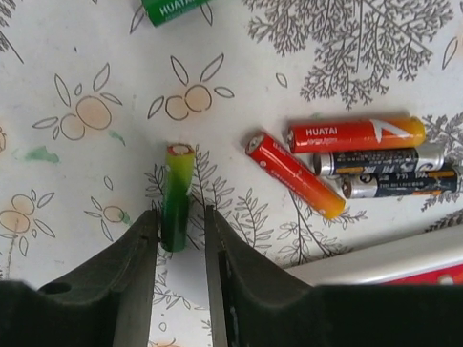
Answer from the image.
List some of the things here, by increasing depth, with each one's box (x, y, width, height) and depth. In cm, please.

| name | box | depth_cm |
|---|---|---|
| red battery | [288, 117, 138, 36] | 12.3 |
| red battery | [246, 132, 100, 87] | 12.6 |
| black battery | [312, 143, 133, 32] | 12.7 |
| green battery | [161, 144, 34, 108] | 13.1 |

